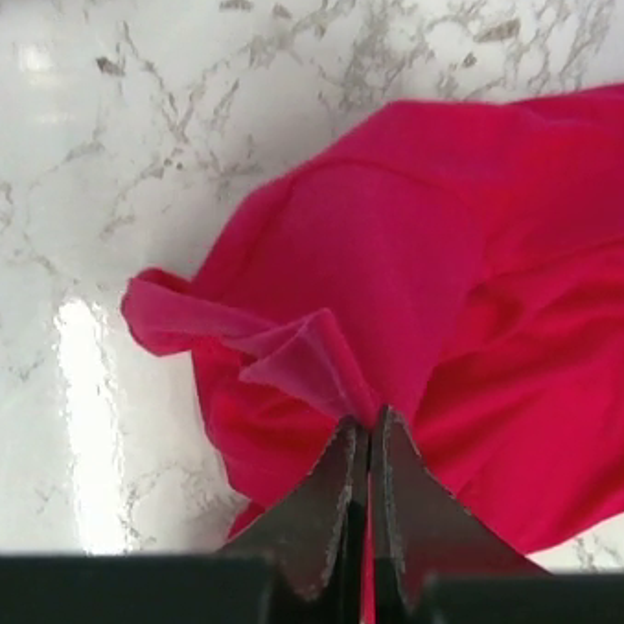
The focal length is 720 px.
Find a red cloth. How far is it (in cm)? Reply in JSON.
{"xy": [571, 280], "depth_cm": 32.4}
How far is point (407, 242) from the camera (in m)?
0.274
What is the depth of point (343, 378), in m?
0.170
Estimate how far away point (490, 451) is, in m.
0.345
